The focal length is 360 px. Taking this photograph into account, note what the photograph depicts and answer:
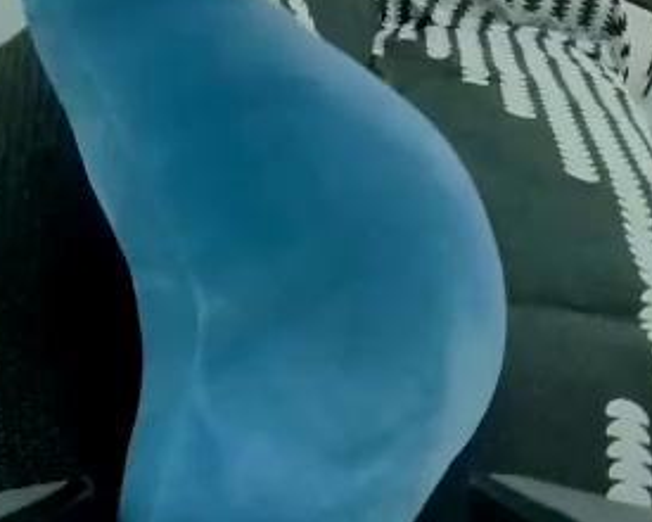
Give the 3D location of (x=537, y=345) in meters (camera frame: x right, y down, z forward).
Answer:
(0.198, 0.074, 0.306)

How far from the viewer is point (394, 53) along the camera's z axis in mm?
684

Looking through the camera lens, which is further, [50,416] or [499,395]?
[499,395]

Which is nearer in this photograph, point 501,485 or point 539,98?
point 501,485

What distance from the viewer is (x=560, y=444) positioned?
24.5cm

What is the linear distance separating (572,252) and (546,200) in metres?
0.079

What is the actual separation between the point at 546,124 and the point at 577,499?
1.909 ft

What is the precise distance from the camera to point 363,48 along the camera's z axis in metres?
0.609

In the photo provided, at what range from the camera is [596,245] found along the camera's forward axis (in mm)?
365

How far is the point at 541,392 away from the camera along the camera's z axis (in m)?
0.276

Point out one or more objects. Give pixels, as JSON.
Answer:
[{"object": "blue star pillow", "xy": [261, 345]}]

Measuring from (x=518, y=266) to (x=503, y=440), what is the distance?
183 millimetres

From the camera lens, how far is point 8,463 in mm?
90

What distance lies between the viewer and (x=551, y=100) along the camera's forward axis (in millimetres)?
548

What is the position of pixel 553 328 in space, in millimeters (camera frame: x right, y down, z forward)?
(221, 60, 315)

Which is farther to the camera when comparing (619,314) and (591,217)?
(591,217)

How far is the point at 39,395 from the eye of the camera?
10.5 cm

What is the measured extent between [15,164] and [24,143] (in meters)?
0.010
